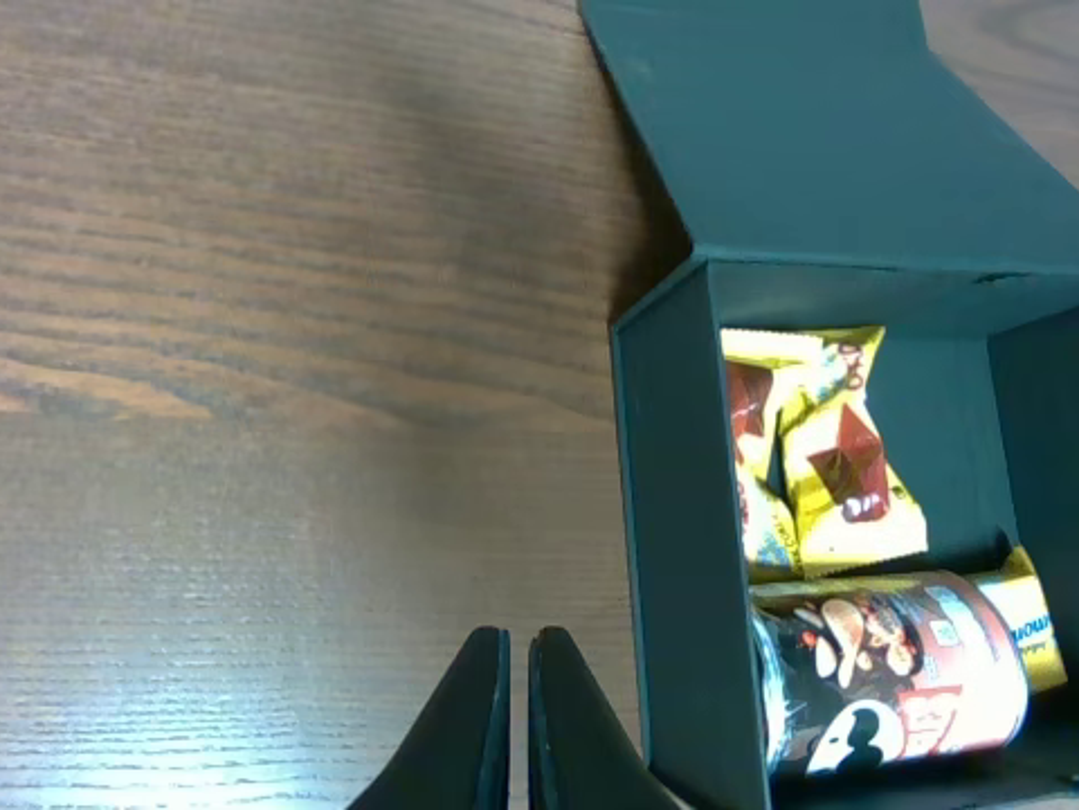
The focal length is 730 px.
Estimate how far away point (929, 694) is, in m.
0.237
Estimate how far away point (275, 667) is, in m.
0.259
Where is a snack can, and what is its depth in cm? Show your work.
Position in the image: (893, 671)
Edges: (884, 576), (900, 760)
Size in the image = √((900 - 884)² + (760 - 576)²) = 185 px
Physical size ≈ 6.0 cm
Depth = focal length × physical size / size in the image = 730 × 6.0 / 185 = 23.7 cm
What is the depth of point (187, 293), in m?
0.276
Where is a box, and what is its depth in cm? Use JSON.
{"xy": [877, 212], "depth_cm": 27.4}
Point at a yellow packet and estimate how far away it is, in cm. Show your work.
Position in the image: (1008, 586)
Edges: (1000, 570), (1062, 682)
Size in the image = √((1062 - 1000)² + (682 - 570)²) = 128 px
Physical size ≈ 5.5 cm
Depth = focal length × physical size / size in the image = 730 × 5.5 / 128 = 31.4 cm
